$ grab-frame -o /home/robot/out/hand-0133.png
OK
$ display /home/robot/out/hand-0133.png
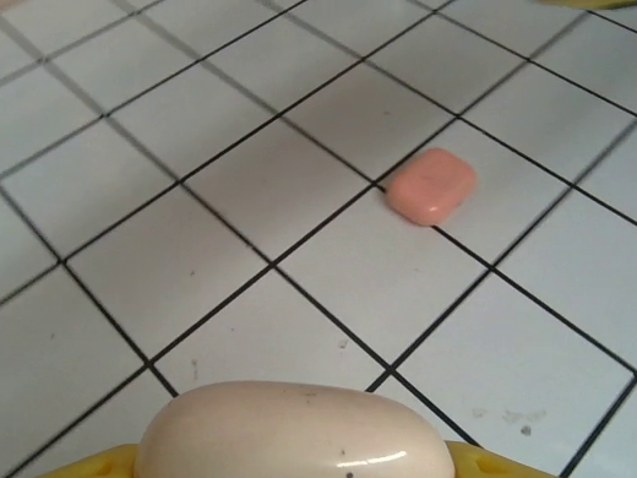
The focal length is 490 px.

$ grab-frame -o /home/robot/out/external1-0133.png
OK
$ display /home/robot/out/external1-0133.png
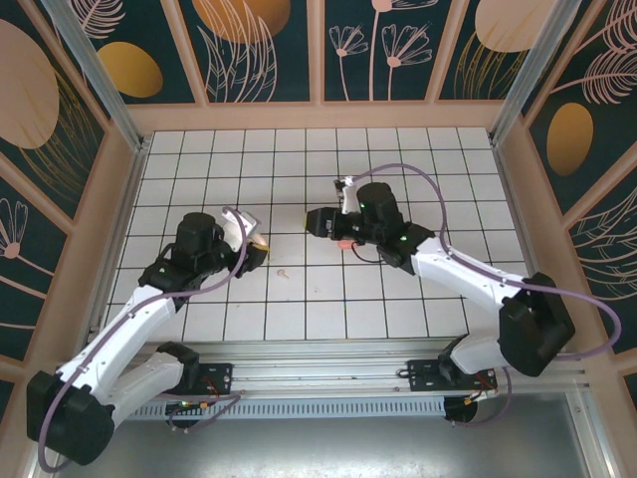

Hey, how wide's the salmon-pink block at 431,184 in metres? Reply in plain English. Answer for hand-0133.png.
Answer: About 0.06 m.
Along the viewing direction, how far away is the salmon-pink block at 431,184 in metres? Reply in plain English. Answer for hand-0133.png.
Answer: Around 0.32 m.
